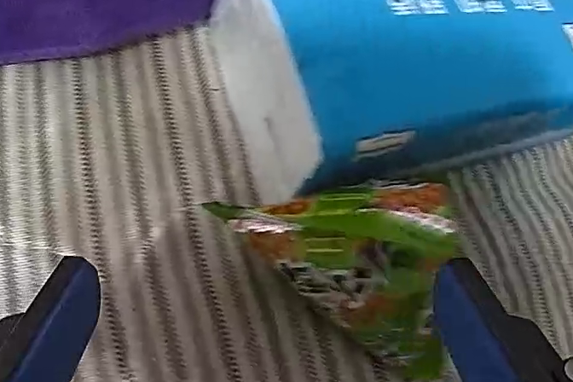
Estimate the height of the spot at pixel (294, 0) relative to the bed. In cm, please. It's 5.8 cm up.
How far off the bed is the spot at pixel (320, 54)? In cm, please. Its height is 5.8 cm.
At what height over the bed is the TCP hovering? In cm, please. I'd estimate 4.0 cm.
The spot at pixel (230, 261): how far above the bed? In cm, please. Its height is 0.0 cm.
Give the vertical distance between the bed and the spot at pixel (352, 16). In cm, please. Its height is 6.0 cm.
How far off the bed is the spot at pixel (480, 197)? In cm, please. Its height is 0.0 cm.
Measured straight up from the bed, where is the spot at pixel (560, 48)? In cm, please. Its height is 5.9 cm.
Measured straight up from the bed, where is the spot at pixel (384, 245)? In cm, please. Its height is 4.4 cm.
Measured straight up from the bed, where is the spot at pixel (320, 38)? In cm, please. Its height is 5.8 cm.
